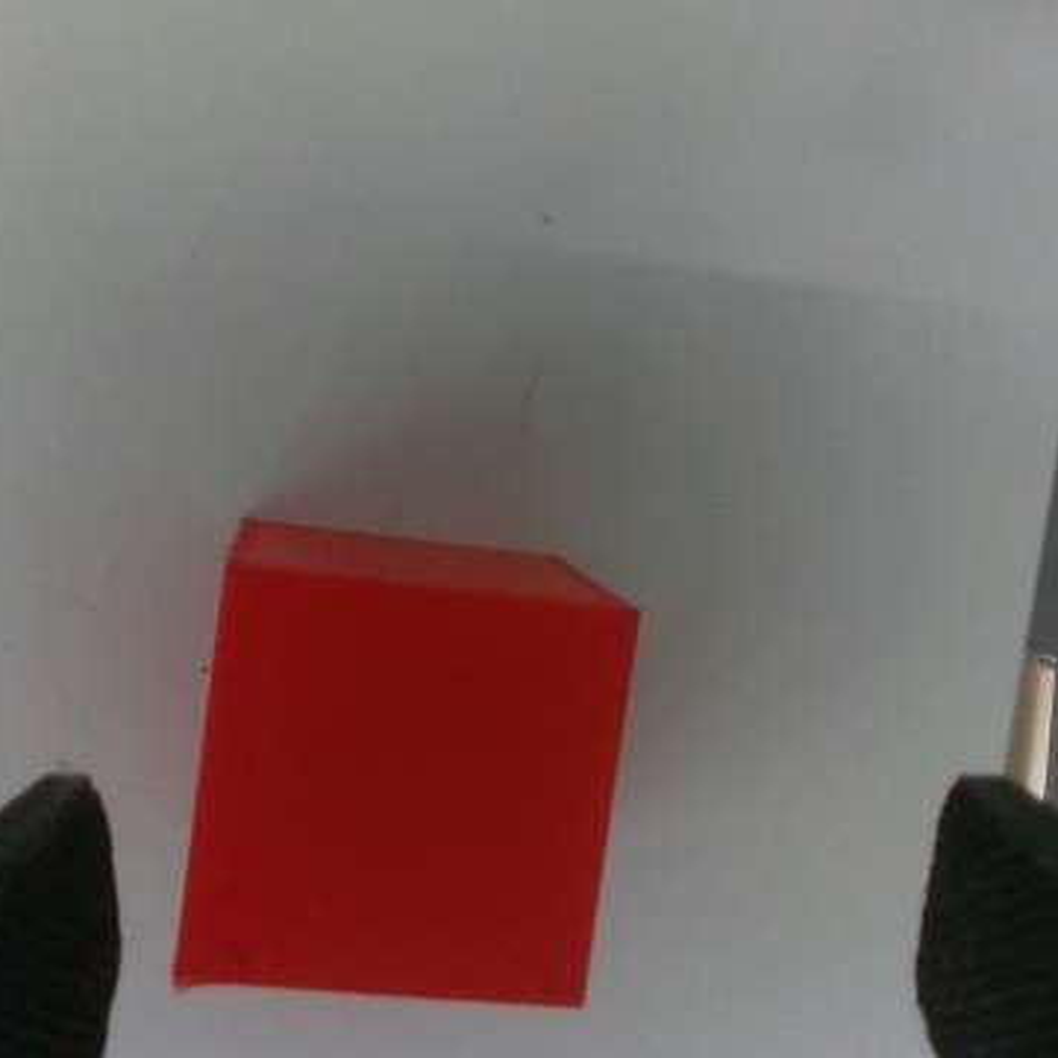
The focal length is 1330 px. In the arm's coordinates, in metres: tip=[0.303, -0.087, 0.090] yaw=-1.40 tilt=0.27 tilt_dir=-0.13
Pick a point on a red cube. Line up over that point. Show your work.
Red cube: at (404, 756)
Going straight down, the gripper lands at: (487, 778)
Offset right in the picture: about -0.009 m
Offset up in the picture: about 0.003 m
Picture right, in the arm's axes = (cos(yaw), sin(yaw)) = (cos(-1.40), sin(-1.40)) = (0.170, -0.985)
Picture up, in the arm's axes = (-sin(yaw), cos(yaw)) = (0.985, 0.170)
Move = offset right * picture right + offset up * picture up = -0.009 * (0.170, -0.985) + 0.003 * (0.985, 0.170) = (0.001, 0.009) m
New position = tip + move = (0.303, -0.087) + (0.001, 0.009) = (0.304, -0.078) m
Distance to move = sqrt(0.001^2 + 0.009^2) = 0.009 m
Lined up already (within 0.02 m)? 0.009 < 0.02, so yes
